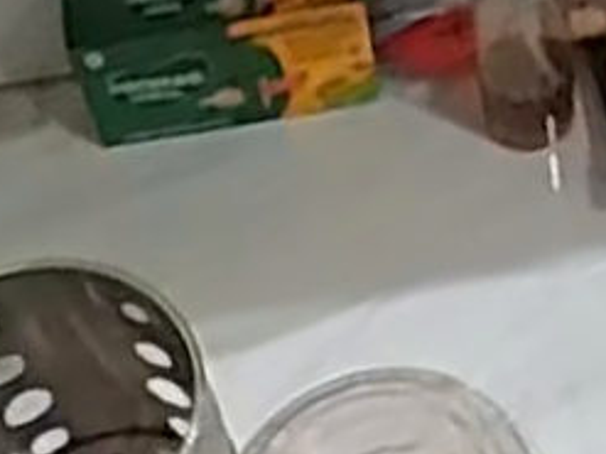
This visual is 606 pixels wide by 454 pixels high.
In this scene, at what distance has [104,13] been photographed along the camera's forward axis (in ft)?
2.296

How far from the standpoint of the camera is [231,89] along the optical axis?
2.334ft

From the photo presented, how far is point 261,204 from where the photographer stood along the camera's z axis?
0.753 meters

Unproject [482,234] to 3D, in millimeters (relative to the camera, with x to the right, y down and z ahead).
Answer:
(73, 3, 742)

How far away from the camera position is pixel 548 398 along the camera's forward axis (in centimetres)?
65.0

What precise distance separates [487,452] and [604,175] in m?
0.227

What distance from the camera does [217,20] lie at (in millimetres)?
693

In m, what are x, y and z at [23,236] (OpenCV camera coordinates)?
(-0.111, 0.004, 0.744)

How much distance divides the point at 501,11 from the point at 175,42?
0.410ft

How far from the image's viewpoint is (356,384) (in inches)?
20.56

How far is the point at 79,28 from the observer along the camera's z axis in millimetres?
698

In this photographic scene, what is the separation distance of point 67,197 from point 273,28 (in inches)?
4.65

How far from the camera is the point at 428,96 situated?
733 millimetres

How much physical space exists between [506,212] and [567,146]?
3.7cm

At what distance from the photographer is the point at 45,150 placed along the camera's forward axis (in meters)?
0.752

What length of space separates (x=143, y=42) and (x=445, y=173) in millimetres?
134

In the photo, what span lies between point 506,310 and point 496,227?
0.232ft

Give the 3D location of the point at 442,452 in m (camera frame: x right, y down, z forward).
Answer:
(0.038, 0.062, 0.497)
